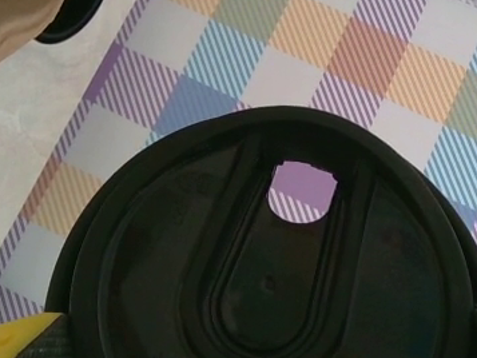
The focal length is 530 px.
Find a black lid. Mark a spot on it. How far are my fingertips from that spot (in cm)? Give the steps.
Where the fingertips would meet: at (270, 340), depth ~ 9.3 cm
Black lid: at (242, 333), depth ~ 9.3 cm
Forward = object depth - fingertip depth = 9.3 - 9.3 = 0.0 cm
Right of the fingertips ~ -0.5 cm
Down from the fingertips ~ -0.1 cm
Straight-line distance = sqrt(forward**2 + right**2 + down**2) = sqrt(0.0**2 + (-0.5)**2 + (-0.1)**2) = 0.5 cm
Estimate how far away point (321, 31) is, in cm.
73.4
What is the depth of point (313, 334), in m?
0.091
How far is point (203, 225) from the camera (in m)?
0.101
